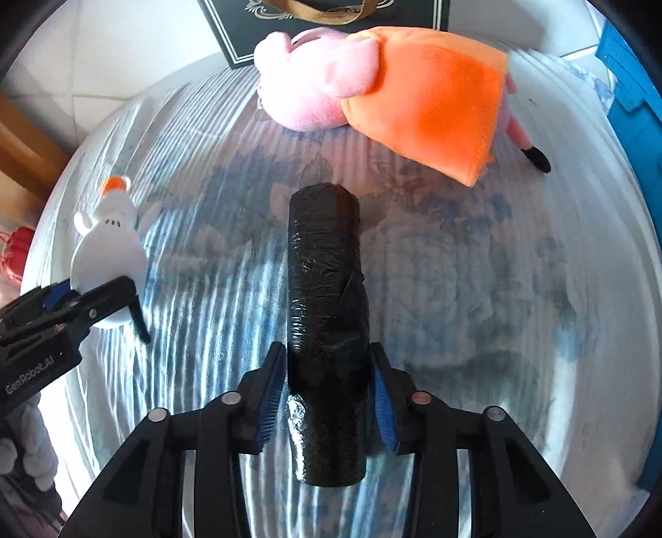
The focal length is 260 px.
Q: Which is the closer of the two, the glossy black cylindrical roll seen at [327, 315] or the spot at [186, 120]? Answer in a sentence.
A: That would be the glossy black cylindrical roll seen at [327, 315].
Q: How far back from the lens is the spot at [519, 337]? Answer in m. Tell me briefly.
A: 0.113 metres, roughly.
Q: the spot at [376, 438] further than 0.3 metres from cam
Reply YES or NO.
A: NO
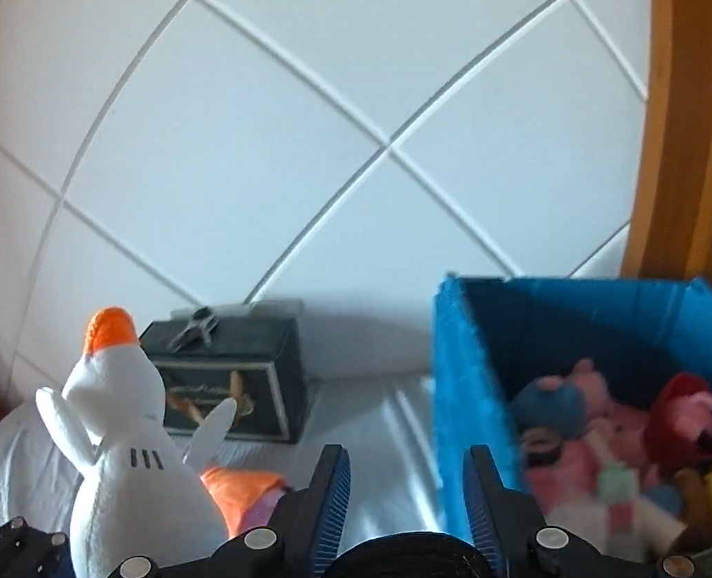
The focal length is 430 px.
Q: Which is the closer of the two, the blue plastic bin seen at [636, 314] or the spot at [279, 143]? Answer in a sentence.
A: That would be the blue plastic bin seen at [636, 314].
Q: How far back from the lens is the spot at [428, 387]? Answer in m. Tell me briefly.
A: 0.761 metres, roughly.
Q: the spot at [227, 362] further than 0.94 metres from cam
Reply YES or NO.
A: NO
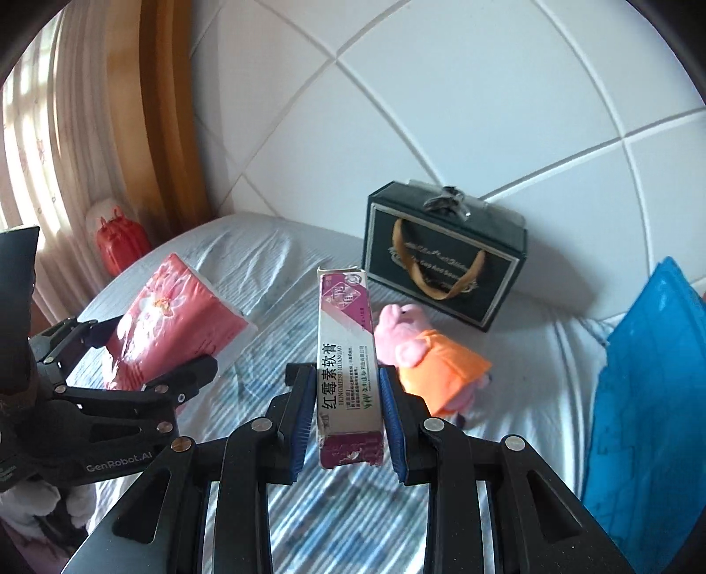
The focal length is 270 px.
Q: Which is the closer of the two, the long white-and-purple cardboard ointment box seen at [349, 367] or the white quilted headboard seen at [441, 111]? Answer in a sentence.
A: That would be the long white-and-purple cardboard ointment box.
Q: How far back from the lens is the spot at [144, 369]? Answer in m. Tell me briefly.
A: 0.116 metres, roughly.
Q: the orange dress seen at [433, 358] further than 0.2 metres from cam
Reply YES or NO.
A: YES
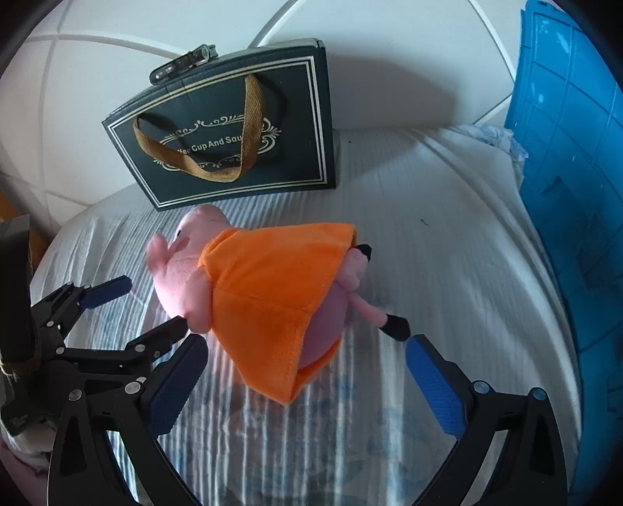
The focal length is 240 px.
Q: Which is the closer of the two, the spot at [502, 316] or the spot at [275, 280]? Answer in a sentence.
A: That would be the spot at [275, 280].
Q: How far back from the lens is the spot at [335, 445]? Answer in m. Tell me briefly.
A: 0.145 metres, roughly.
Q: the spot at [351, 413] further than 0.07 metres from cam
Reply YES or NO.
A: YES
